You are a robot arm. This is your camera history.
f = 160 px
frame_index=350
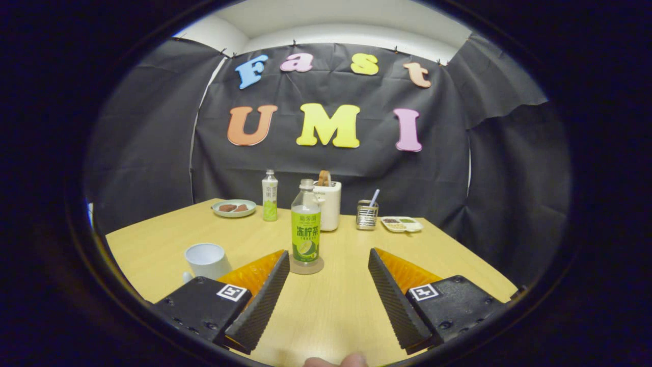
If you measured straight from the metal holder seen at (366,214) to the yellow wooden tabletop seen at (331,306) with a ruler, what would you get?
The distance from the metal holder seen at (366,214) to the yellow wooden tabletop seen at (331,306) is 0.408 metres.

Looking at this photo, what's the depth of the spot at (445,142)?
In this image, the depth of the spot at (445,142) is roughly 0.715 metres.

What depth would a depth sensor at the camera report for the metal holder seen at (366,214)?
From the lens, the metal holder seen at (366,214) is about 0.571 metres away.

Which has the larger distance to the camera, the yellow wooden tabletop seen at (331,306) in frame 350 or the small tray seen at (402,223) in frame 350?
Checking the yellow wooden tabletop seen at (331,306) in frame 350 against the small tray seen at (402,223) in frame 350, the farther from the camera turns out to be the small tray.

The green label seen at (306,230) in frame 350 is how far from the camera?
The green label seen at (306,230) in frame 350 has a depth from the camera of 0.315 metres.

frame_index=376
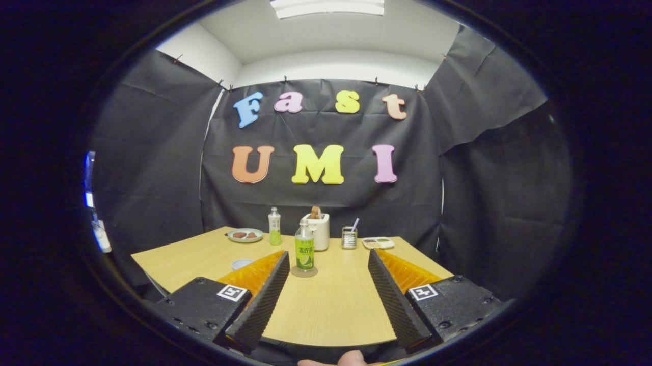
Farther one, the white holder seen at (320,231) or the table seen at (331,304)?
Comparing the white holder seen at (320,231) with the table seen at (331,304), the object at greater depth is the white holder.

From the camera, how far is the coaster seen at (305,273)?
The range from the camera to the coaster seen at (305,273) is 0.467 metres.

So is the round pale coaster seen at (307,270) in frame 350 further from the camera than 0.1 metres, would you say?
yes

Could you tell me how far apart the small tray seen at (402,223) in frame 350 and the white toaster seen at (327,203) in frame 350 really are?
The distance from the small tray seen at (402,223) in frame 350 to the white toaster seen at (327,203) in frame 350 is 0.290 metres.

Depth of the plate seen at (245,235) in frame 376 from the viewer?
The distance from the camera to the plate seen at (245,235) in frame 376 is 0.747 metres.

